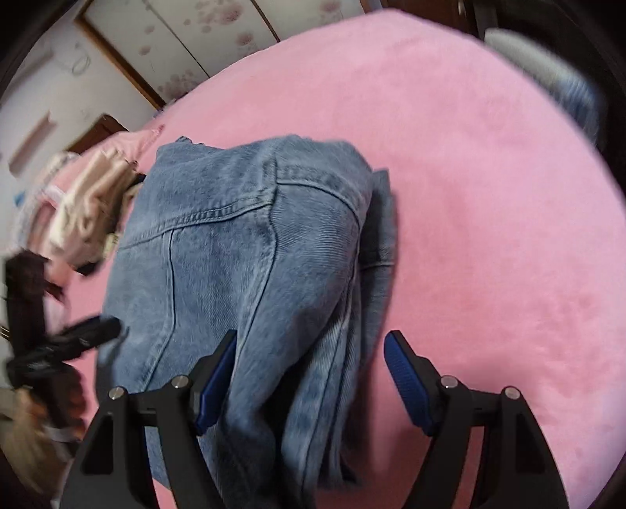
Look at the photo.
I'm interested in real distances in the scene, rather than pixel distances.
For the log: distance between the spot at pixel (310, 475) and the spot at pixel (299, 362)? 5.4 cm.
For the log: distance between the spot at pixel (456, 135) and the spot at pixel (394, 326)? 17.2 cm.
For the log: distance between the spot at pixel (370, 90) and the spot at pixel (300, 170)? 23.2 cm.
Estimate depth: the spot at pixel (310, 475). 7.6 cm.
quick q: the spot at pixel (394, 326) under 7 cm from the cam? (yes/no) No.
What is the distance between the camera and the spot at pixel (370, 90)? 23.7 cm.
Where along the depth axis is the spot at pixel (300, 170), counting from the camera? 11.1 cm.
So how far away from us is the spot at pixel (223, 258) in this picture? 12.4 cm.
